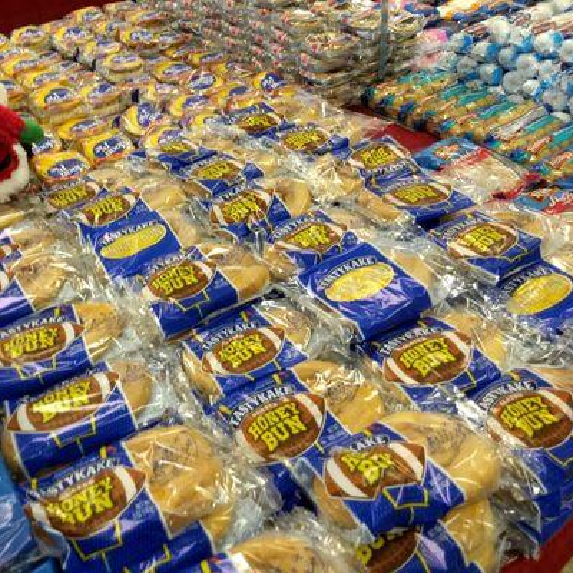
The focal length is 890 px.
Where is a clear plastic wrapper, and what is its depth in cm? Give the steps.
Location: (398, 473)
Opposite edges: (305, 489), (497, 456)
Apparent span = sqrt((497 - 305)^2 + (489 - 456)^2) = 195 px
Real span: about 14.1 cm
Distance from the camera = focal length * real span / apparent span = 890 * 14.1 / 195 = 64.4 cm
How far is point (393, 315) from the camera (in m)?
0.779
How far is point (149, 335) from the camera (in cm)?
80.1
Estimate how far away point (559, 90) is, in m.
1.270
